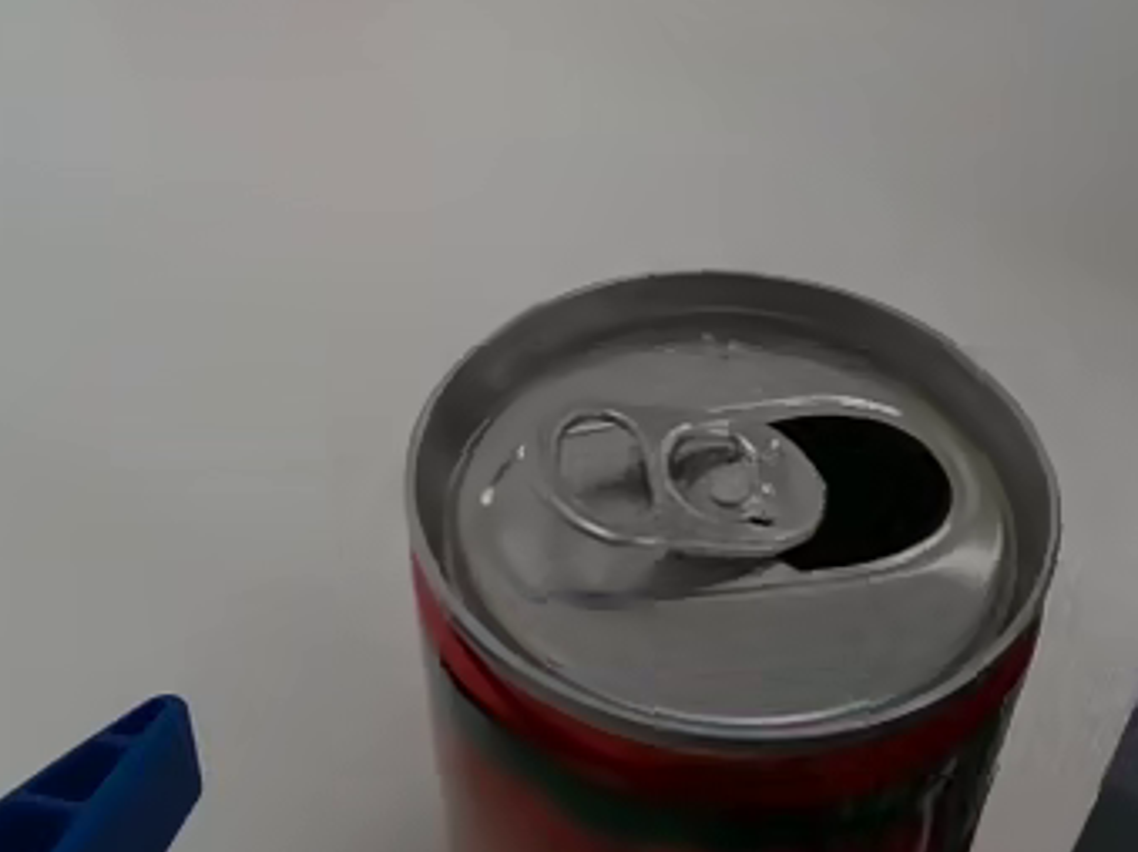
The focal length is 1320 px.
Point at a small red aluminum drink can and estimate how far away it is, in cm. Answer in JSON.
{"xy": [736, 746], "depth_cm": 9.2}
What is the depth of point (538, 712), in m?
0.094
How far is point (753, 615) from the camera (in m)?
0.099
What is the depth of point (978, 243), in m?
0.315
